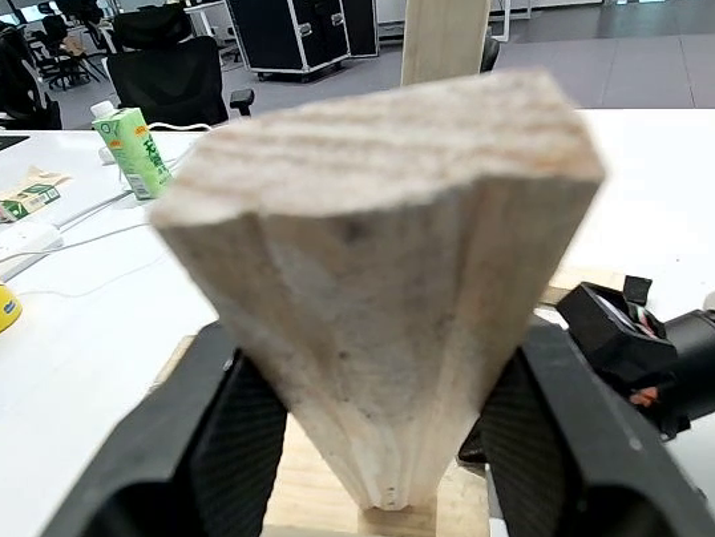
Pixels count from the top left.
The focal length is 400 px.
<question>Let me know the depth of the surface at (618, 311). Tell me briefly.</question>
<answer>Estimated at 184 mm.</answer>
<question>Tell me the distance between the camera and the surface at (95, 307). Tell me briefly.</question>
<answer>Estimated at 432 mm.</answer>
<question>which is deeper the surface at (75, 368) or the surface at (481, 517)
Answer in a sentence.</question>
<answer>The surface at (75, 368), it's more distant.</answer>
